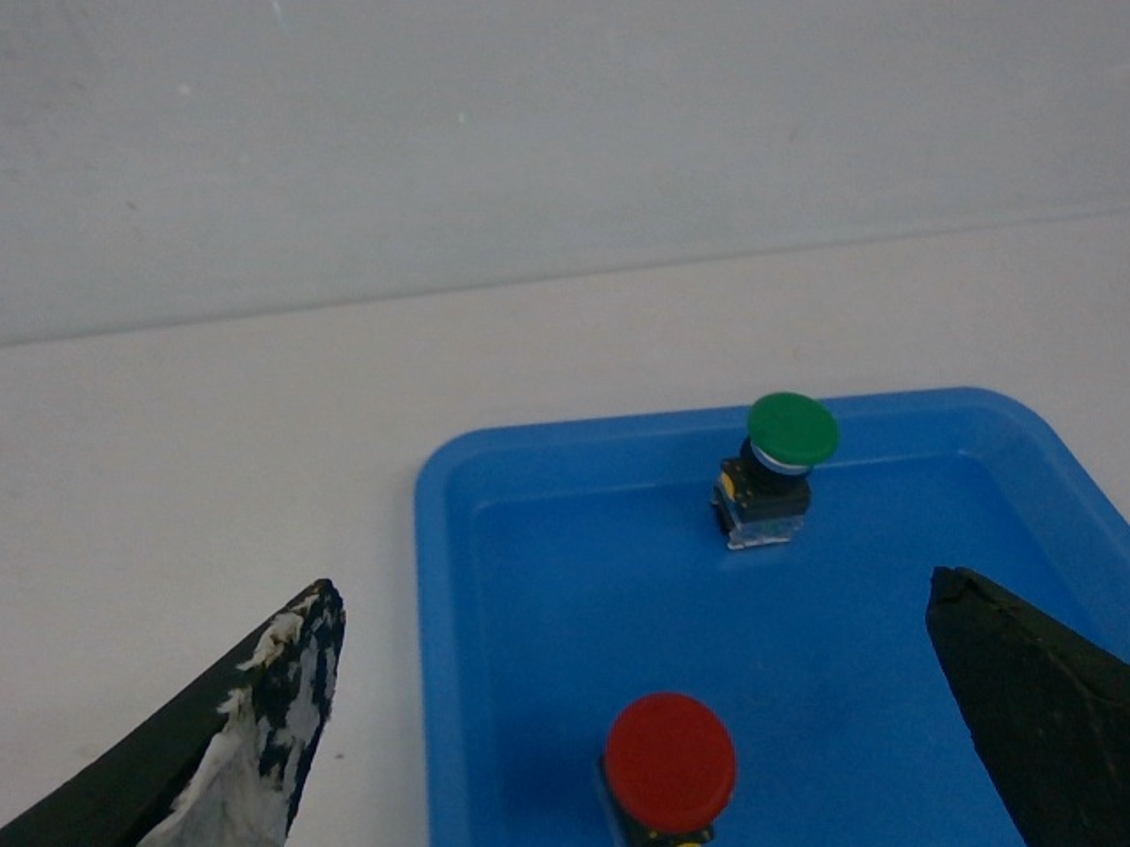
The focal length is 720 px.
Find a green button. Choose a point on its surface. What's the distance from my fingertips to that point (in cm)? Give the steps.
Where the fingertips would meet: at (644, 607), depth ≈ 10.0 cm
Green button: at (795, 427), depth ≈ 29.2 cm
Ahead = object depth - fingertip depth = 29.2 - 10.0 = 19.2 cm
Right of the fingertips ≈ 7.8 cm
Down from the fingertips ≈ -3.0 cm
Straight-line distance = √(ahead² + right² + down²) = √(19.2² + 7.8² + (-3.0)²) = 20.9 cm
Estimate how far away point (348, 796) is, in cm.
26.0
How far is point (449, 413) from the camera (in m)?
0.39
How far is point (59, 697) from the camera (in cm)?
27.7
